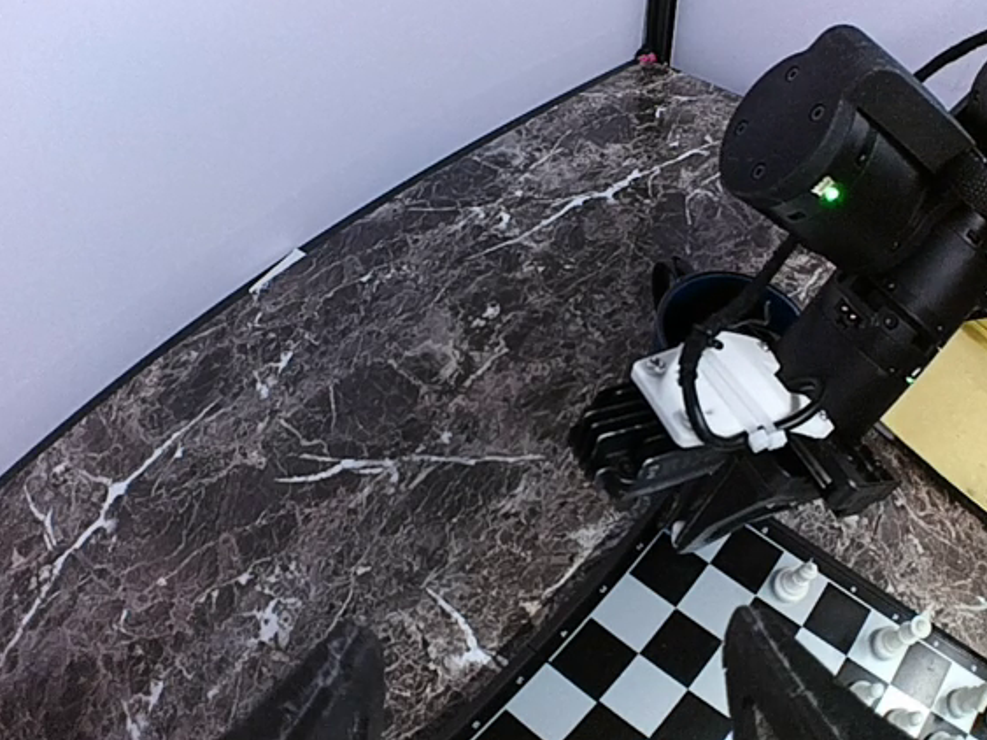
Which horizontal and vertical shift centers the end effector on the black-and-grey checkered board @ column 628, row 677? 2 inches to the right; 7 inches down
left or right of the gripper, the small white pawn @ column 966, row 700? Right
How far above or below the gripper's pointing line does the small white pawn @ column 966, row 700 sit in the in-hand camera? 7 inches down
